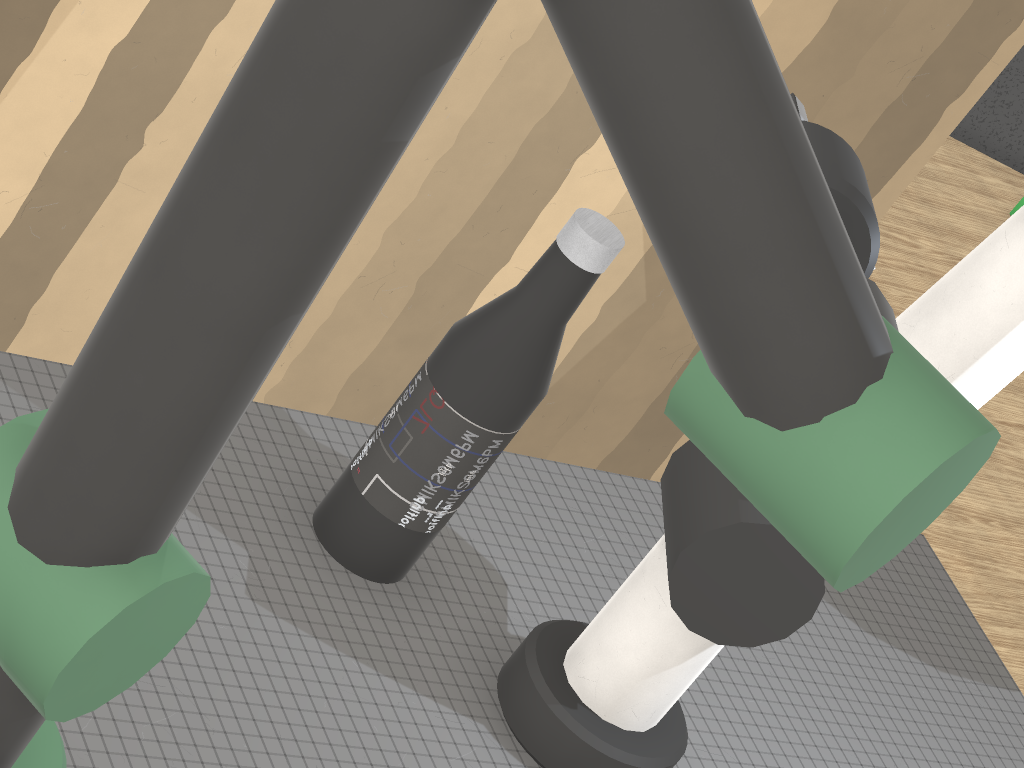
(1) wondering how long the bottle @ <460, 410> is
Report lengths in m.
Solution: 0.24 m
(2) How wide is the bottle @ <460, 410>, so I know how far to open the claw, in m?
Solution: 0.06 m
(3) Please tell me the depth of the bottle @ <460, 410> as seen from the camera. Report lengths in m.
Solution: 1.54 m
